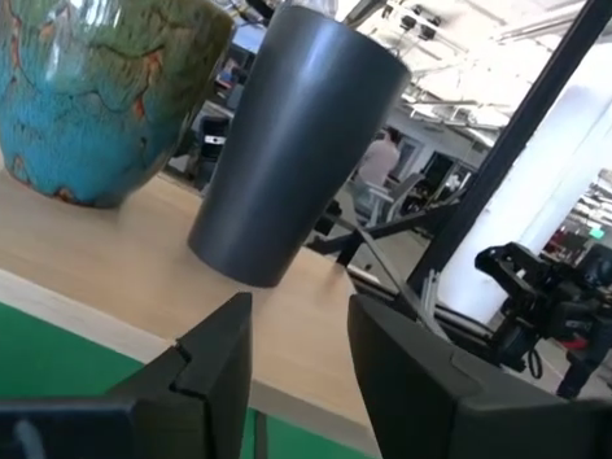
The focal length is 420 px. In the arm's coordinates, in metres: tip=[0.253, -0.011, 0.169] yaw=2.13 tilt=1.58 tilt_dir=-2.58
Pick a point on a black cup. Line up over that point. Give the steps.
Black cup: at (293, 144)
Where the gripper would land: (224, 440)
Gap right in the image ≈ -0.010 m (measured parallel to the ground, though from here the point appears right of the landing spot)
Gap up in the image ≈ 0.111 m
Image right, in the arm's axes = (cos(yaw), sin(yaw)) = (cos(2.13), sin(2.13)) = (-0.531, 0.848)
Image up, in the arm's axes = (-sin(yaw), cos(yaw)) = (-0.848, -0.531)
Move = gap right · image right + gap up · image up = -0.010 · (-0.531, 0.848) + 0.111 · (-0.848, -0.531) = (-0.089, -0.067) m
New position = tip + move = (0.253, -0.011) + (-0.089, -0.067) = (0.164, -0.078) m
Length of the move = √((-0.089)² + (-0.067)²) = 0.111 m
Lined up already (within 0.02 m)? 0.111 ≥ 0.02, so no
